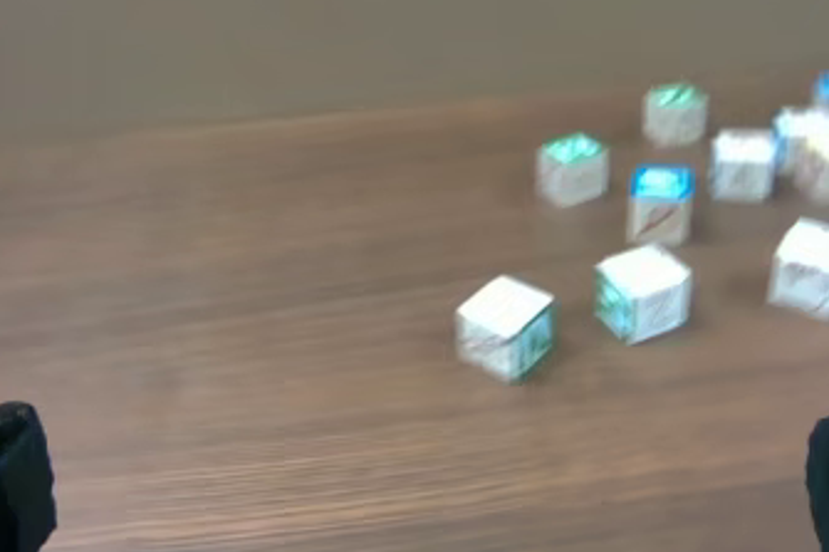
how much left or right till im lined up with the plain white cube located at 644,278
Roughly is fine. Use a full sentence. Centering the tool tip on the plain white cube located at 644,278 calls for a sideways translation of 92 mm right.
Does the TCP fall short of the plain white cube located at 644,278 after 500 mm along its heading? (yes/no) No
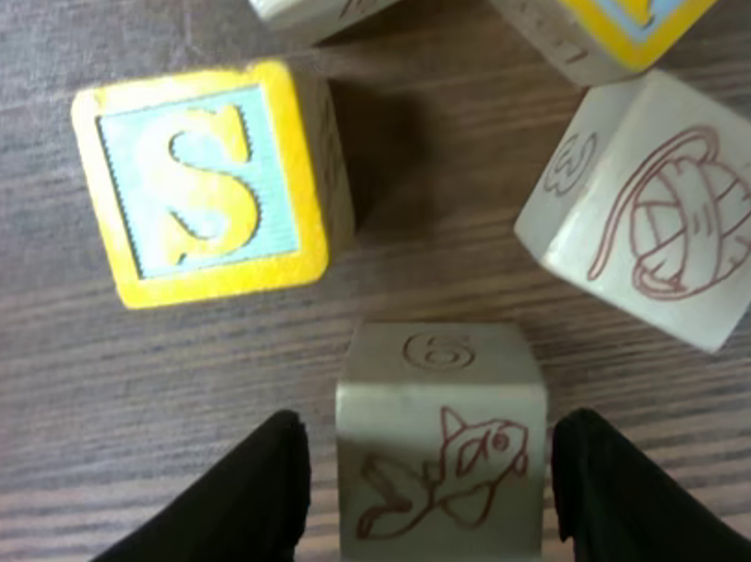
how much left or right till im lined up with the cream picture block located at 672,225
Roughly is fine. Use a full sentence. Centering the tool tip on the cream picture block located at 672,225 calls for a sideways translation of 32 mm right.
